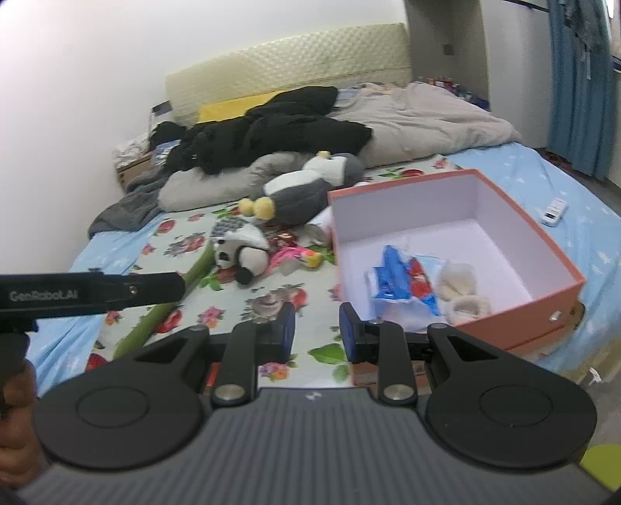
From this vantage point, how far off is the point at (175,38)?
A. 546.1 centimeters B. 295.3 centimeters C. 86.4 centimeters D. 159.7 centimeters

D

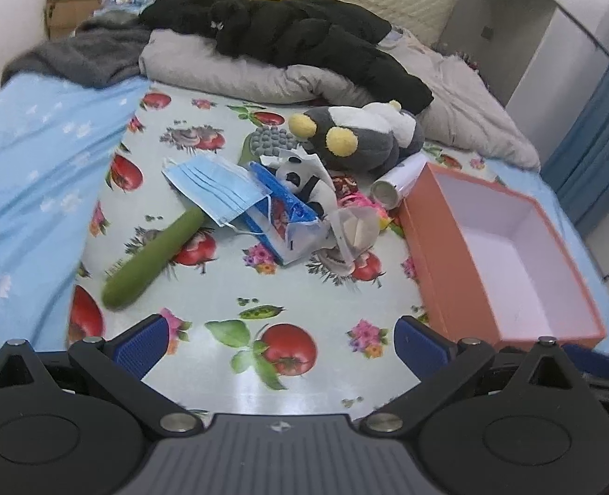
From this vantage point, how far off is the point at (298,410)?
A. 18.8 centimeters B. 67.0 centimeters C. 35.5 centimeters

C

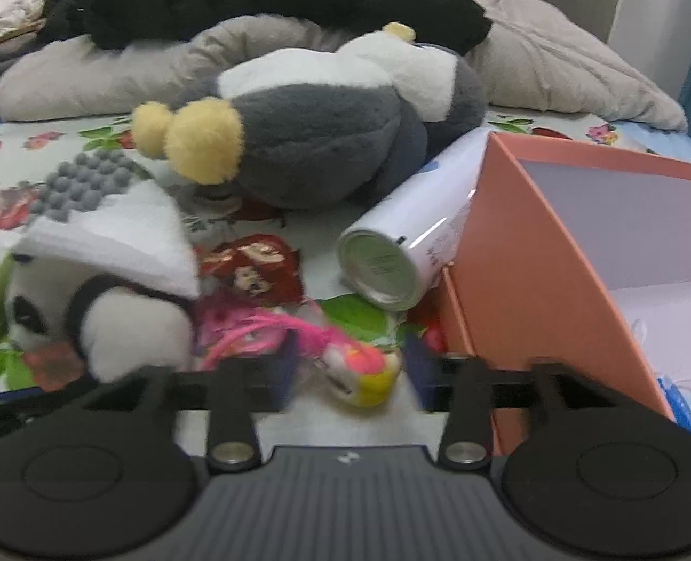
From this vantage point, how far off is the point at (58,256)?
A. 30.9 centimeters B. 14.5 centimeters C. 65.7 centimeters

B

